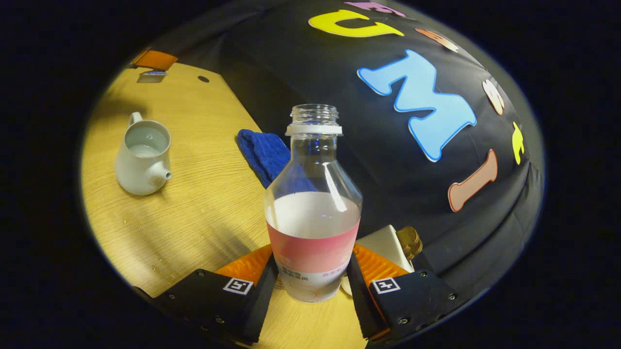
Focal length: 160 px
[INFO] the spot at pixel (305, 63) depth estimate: 32.8 centimeters
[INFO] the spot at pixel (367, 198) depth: 41.9 centimeters
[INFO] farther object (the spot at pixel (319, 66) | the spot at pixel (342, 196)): the spot at pixel (319, 66)
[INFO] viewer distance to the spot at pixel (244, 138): 29.8 centimeters
